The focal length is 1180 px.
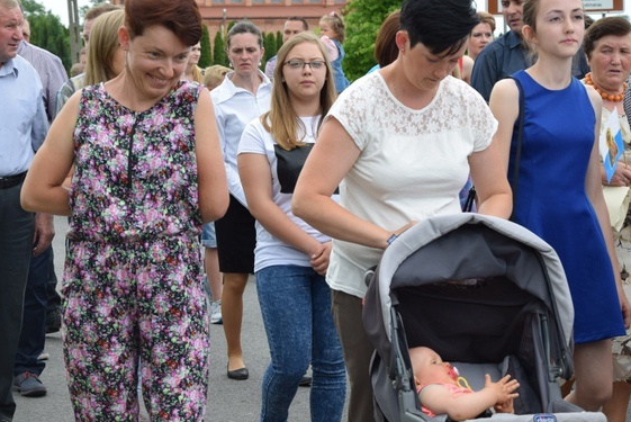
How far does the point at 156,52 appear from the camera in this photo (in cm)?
427

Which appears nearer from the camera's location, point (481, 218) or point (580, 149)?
point (481, 218)

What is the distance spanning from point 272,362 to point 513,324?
1904 mm

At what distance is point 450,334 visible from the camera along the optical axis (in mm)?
4276

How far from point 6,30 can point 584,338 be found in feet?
12.0

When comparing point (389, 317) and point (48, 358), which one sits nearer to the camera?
point (389, 317)

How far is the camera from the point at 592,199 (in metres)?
5.38

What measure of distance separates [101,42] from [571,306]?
286 cm

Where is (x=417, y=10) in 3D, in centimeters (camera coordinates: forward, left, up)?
(420, -36, 71)

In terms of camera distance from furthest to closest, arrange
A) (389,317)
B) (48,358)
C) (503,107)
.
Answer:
(48,358) > (503,107) > (389,317)

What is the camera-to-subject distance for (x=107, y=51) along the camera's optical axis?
588 centimetres

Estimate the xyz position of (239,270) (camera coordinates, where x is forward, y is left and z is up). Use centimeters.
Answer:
(798, 52, -40)

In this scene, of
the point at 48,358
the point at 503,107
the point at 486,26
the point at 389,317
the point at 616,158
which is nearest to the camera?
the point at 389,317

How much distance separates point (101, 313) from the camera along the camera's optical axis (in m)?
4.40

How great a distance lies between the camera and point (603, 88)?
6.71 metres

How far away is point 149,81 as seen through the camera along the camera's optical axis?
4.32 meters

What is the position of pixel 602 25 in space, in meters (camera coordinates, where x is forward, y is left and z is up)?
(6.63, -1.61, 1.04)

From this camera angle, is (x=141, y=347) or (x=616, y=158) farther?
(x=616, y=158)

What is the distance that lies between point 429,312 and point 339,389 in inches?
67.9

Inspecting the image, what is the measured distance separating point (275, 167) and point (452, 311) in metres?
2.01

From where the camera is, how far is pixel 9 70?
6.89 m

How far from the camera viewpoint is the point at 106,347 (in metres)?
4.41

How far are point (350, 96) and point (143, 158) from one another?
80 centimetres
